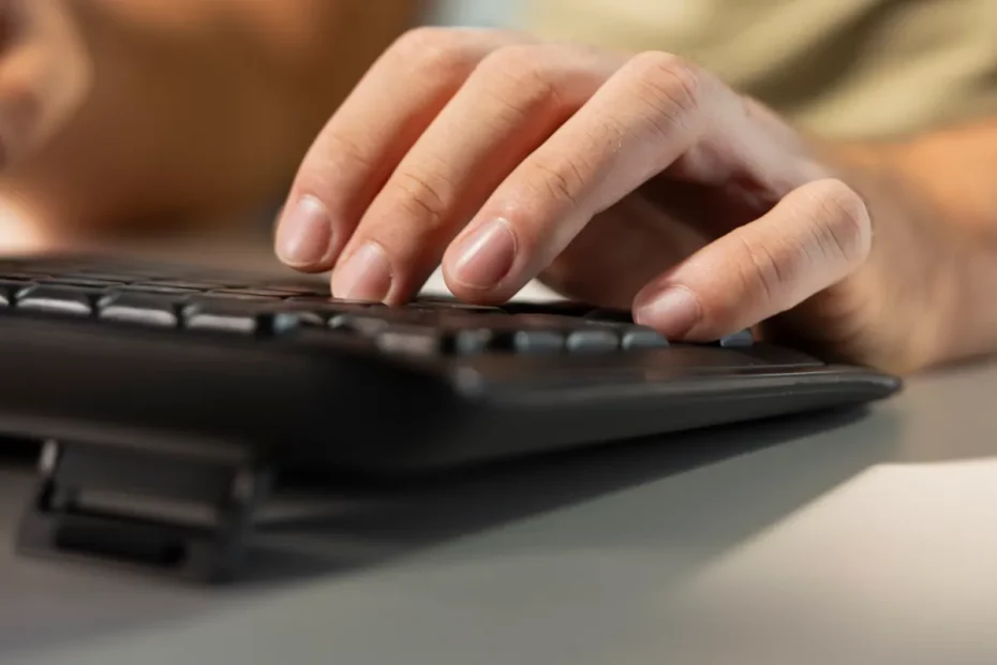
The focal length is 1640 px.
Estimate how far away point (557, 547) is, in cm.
26.1
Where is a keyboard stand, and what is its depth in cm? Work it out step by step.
Pixel: (142, 510)
Edges: (30, 501), (251, 518)
Span in the image = sqrt((251 - 30)^2 + (518 - 501)^2) = 222 px
Actual span: about 3.3 cm
Depth = focal length * actual span / span in the image = 1640 * 3.3 / 222 = 24.4 cm
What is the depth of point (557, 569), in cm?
25.3
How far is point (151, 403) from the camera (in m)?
0.233
